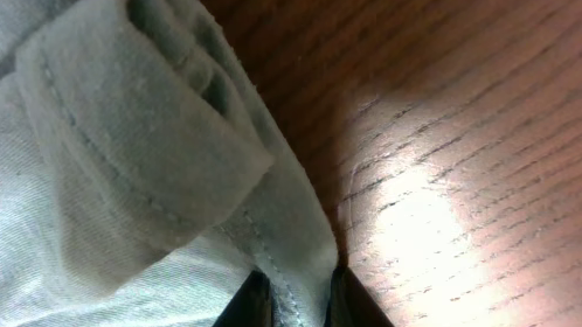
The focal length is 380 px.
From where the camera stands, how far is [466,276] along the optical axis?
9.2 cm

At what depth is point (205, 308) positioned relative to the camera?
9.6 centimetres

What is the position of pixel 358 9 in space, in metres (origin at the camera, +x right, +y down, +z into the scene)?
(0.011, -0.025, 0.062)

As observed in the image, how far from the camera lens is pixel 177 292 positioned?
0.303 ft

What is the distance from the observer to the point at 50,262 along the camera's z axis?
0.09 meters

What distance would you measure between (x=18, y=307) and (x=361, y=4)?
4.25 inches

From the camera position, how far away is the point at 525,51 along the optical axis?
6.4 cm

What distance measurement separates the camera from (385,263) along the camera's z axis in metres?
0.09

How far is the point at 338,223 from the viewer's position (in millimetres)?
85

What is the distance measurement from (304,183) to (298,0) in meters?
0.03

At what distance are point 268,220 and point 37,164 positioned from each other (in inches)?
1.80

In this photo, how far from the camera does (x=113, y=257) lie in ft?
0.26

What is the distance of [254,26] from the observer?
0.209ft

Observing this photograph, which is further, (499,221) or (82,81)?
(499,221)

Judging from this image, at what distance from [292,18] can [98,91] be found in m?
0.03

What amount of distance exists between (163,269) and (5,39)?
54 millimetres

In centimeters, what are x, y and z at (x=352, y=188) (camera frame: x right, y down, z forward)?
(1.3, 0.5, 8.0)

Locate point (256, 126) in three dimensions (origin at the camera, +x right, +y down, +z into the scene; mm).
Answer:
(-6, -7, 70)

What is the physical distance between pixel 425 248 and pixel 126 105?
7.0 centimetres

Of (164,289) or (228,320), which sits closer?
(228,320)

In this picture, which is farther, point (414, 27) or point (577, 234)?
point (577, 234)
